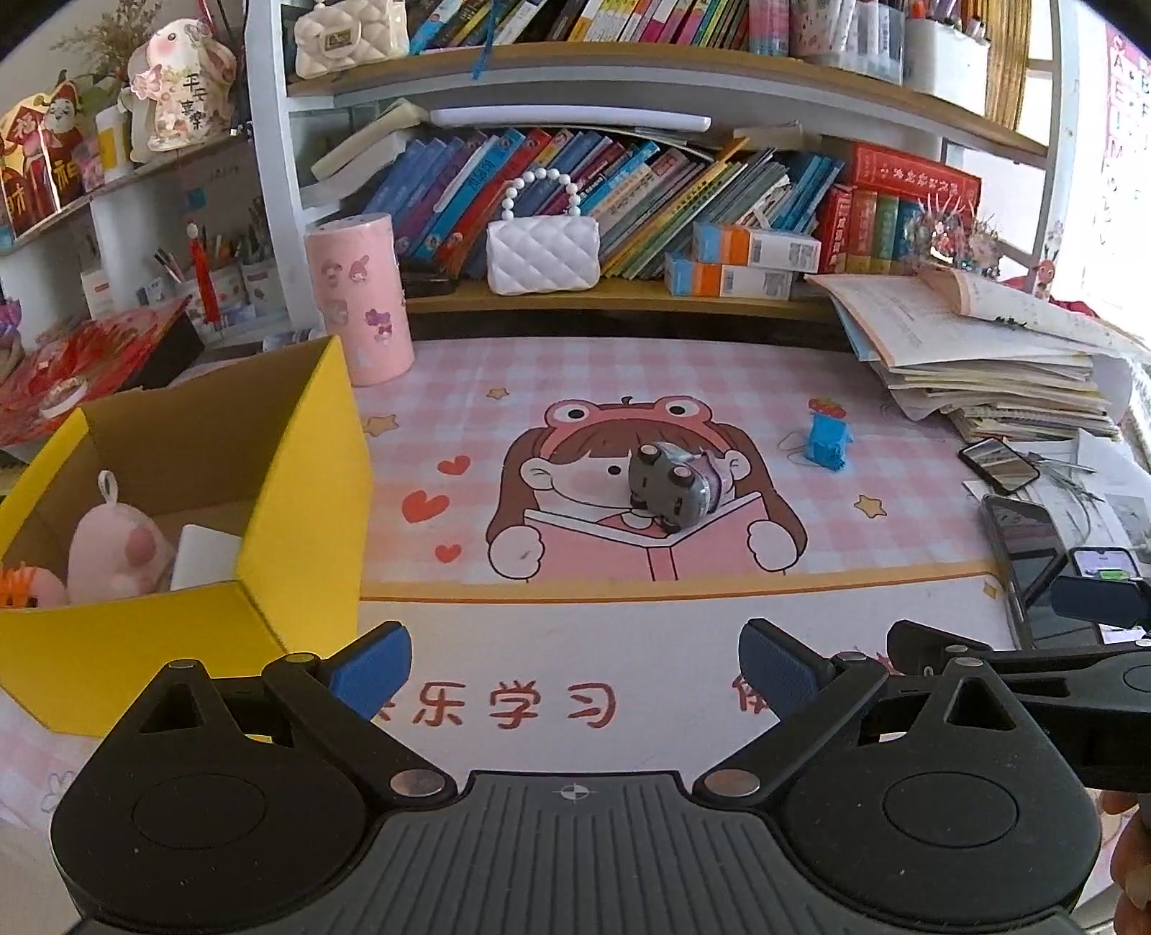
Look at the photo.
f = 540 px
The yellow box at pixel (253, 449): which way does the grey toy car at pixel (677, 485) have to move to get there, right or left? Left
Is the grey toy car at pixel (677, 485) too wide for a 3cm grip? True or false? True
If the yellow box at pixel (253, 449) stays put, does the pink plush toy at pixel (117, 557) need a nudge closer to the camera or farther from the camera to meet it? Farther
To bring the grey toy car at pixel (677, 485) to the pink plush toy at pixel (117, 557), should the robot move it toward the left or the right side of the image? Left
